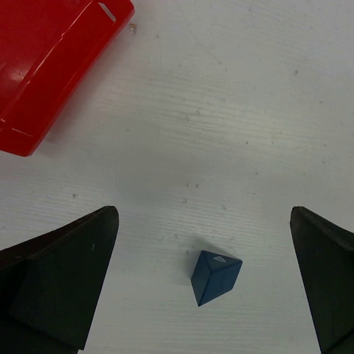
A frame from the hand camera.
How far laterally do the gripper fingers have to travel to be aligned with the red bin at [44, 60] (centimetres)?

left 9 cm

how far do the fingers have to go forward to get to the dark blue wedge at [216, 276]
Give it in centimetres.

1 cm

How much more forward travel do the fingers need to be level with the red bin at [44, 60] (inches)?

3 in

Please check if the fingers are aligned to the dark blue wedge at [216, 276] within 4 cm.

no

